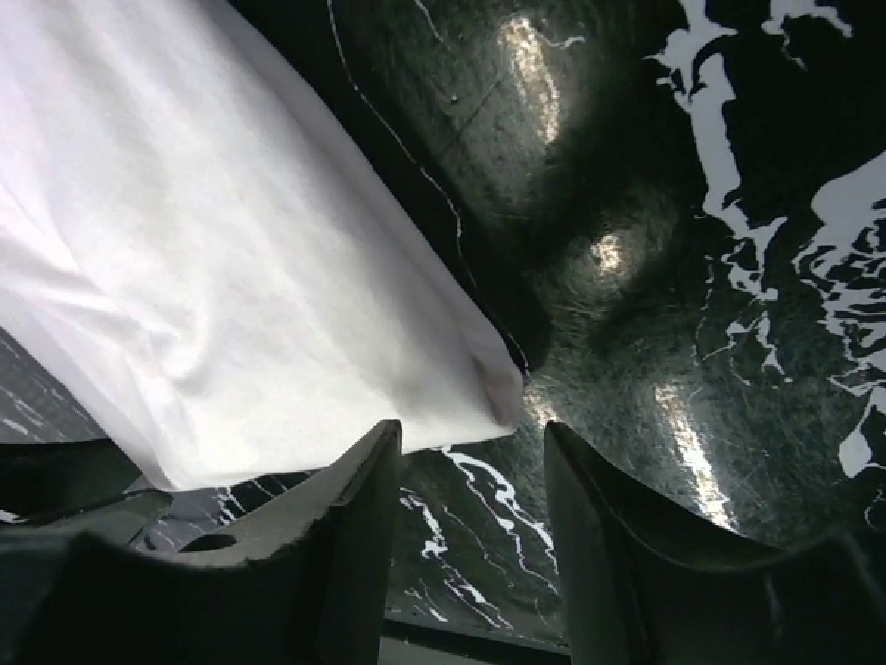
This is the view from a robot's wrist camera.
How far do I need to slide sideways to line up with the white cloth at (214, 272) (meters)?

0.064 meters left.

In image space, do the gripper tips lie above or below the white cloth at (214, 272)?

Below.

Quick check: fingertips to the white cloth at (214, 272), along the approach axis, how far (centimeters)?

2.9 centimeters.

